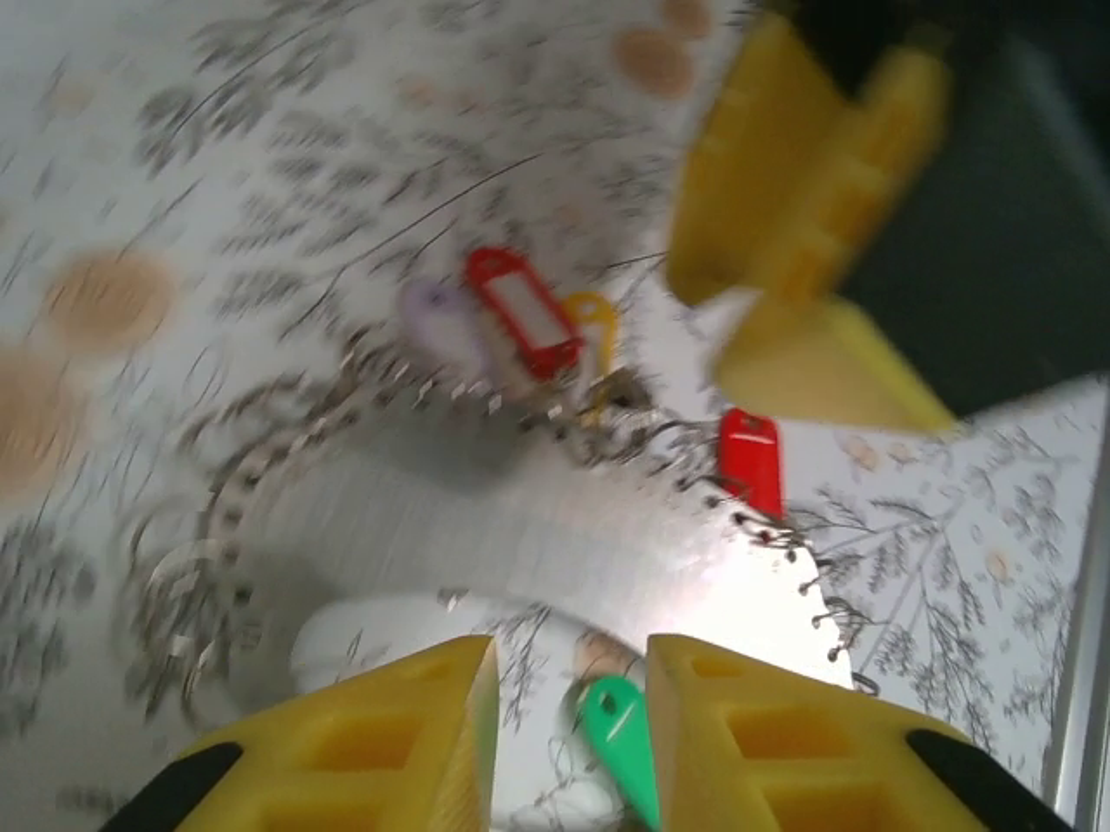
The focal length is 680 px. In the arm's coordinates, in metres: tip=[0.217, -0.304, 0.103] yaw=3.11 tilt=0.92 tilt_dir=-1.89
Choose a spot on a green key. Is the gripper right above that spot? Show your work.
Green key: at (616, 728)
Spot straight below the gripper: (453, 686)
Gap right in the picture ~ 0.042 m
Gap up in the picture ~ -0.011 m
Picture right, in the arm's axes = (cos(yaw), sin(yaw)) = (cos(3.11), sin(3.11)) = (-1.000, 0.032)
Picture up, in the arm's axes = (-sin(yaw), cos(yaw)) = (-0.032, -1.000)
Move = gap right * picture right + gap up * picture up = 0.042 * (-1.000, 0.032) + (-0.011) * (-0.032, -1.000) = (-0.042, 0.012) m
Target = tip + move = (0.217, -0.304) + (-0.042, 0.012) = (0.175, -0.292) m
Length of the move = sqrt((-0.042)**2 + 0.012**2) = 0.044 m
Lined up (within 0.02 m)? 0.044 >= 0.02, so no
